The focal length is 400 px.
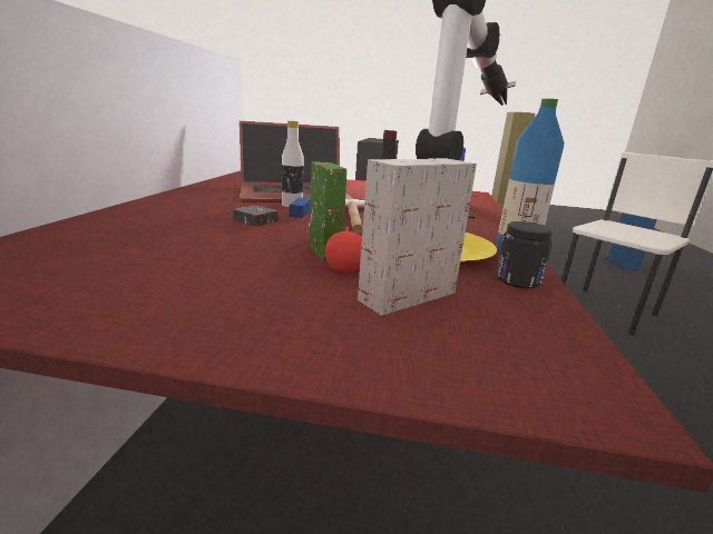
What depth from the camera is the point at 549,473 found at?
1175 mm

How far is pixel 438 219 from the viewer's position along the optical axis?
559 millimetres

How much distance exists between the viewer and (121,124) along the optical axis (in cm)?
101.7

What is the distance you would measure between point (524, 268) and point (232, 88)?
1.37m

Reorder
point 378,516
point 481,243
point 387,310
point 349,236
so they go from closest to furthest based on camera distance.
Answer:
point 387,310
point 349,236
point 481,243
point 378,516

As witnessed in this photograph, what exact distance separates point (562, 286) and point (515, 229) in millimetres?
144

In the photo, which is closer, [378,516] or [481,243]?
[481,243]

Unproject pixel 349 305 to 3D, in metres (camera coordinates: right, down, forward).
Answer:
(-0.011, 0.056, 0.578)

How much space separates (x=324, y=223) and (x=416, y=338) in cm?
30.2

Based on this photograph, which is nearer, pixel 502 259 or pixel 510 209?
pixel 502 259

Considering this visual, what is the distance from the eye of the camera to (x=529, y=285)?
26.46 inches

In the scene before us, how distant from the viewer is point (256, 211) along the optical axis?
94.6cm

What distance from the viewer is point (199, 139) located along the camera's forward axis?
1.38m

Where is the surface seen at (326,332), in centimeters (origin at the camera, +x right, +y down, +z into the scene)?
(-3.7, 8.3, 50.4)

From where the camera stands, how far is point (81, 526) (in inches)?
37.05

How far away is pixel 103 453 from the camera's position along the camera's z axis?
109.3cm

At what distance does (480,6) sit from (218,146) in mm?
1010
